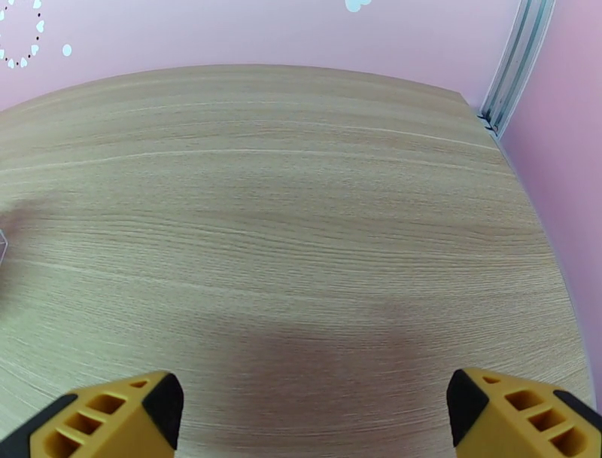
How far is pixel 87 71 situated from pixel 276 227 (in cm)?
43.7

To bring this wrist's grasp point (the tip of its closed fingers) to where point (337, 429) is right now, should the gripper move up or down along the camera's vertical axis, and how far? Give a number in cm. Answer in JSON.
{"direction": "down", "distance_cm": 4.9}

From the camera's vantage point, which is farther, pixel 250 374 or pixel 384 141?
pixel 384 141

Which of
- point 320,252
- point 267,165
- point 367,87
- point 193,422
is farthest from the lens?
point 367,87

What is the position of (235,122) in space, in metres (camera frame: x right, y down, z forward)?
(-0.073, -0.110, 0.284)

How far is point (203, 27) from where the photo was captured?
32.6 cm

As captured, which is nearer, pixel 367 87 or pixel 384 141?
pixel 384 141

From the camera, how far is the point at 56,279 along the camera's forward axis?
16.5cm

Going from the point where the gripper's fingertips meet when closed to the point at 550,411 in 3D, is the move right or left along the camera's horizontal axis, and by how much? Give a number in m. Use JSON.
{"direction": "right", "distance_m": 0.061}

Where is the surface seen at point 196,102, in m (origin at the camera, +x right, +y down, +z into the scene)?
(-0.125, -0.147, 0.304)

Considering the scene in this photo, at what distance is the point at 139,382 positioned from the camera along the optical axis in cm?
7.8

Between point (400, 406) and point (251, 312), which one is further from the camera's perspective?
point (251, 312)

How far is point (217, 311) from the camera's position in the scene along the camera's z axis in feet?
0.565

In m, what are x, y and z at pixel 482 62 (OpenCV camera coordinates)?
(0.250, -0.254, 0.353)

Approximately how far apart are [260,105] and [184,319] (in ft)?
0.755

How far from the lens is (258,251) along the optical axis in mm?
199

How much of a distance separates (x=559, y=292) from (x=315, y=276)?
0.210 m

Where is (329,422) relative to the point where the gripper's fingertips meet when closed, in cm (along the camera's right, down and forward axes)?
(0.7, 4.5, 5.1)

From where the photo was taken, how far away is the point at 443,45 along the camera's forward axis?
34.3 centimetres

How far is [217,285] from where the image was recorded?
0.596 ft

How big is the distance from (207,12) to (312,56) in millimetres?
157

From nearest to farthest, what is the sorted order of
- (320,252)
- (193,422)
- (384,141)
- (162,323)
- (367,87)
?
(193,422) < (162,323) < (320,252) < (384,141) < (367,87)

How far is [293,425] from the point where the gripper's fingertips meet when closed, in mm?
68

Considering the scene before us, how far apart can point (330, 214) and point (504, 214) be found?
0.536 feet

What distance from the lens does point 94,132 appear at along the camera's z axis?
0.873ft

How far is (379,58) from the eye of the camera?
1.211 ft

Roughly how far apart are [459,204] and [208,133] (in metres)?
0.231
